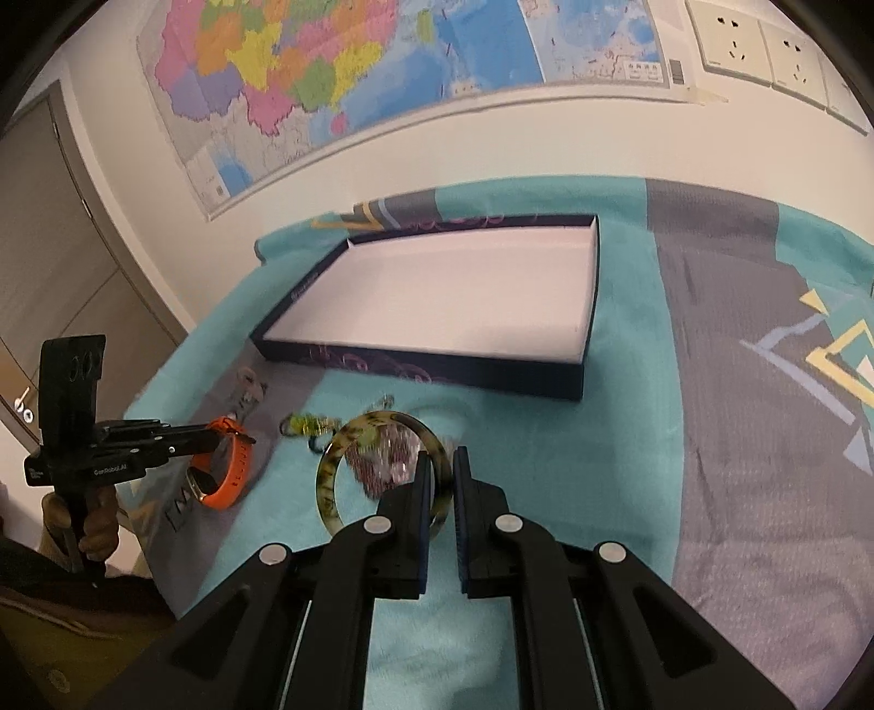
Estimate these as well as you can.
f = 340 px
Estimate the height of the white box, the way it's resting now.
3.0cm
